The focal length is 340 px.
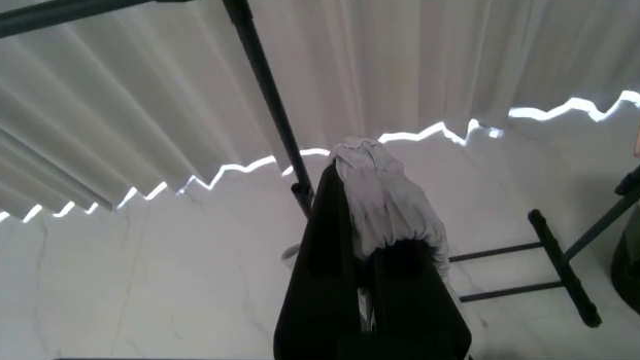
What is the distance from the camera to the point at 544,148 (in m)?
1.415

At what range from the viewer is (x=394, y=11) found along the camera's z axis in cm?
108.0

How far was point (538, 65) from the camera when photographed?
1292 millimetres

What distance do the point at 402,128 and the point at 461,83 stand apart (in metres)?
0.320

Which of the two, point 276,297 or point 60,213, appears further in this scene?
point 60,213

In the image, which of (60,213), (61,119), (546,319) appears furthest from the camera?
(60,213)

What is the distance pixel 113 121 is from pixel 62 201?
73.0cm

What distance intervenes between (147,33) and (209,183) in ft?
2.536

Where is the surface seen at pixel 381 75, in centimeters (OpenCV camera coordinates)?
(24.1, -40.4, 129.1)

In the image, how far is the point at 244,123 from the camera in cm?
143.9

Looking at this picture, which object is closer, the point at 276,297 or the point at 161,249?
the point at 276,297

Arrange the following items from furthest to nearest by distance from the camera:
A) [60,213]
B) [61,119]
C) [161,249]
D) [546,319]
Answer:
[60,213] > [161,249] > [61,119] > [546,319]

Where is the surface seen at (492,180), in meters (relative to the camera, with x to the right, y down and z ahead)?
(0.717, 0.002, 1.382)

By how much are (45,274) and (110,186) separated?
0.499 m

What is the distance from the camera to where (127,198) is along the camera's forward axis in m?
1.712

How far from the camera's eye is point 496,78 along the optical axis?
1.319 meters

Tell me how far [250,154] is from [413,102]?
2.585 ft

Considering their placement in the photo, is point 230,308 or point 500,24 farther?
point 230,308

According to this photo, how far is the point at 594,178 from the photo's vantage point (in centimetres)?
129.7

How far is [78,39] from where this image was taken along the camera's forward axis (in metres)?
1.024

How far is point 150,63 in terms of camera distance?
115.8 cm

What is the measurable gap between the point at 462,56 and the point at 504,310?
35.69 inches

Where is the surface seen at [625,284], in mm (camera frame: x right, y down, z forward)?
(937, 322, 1013)
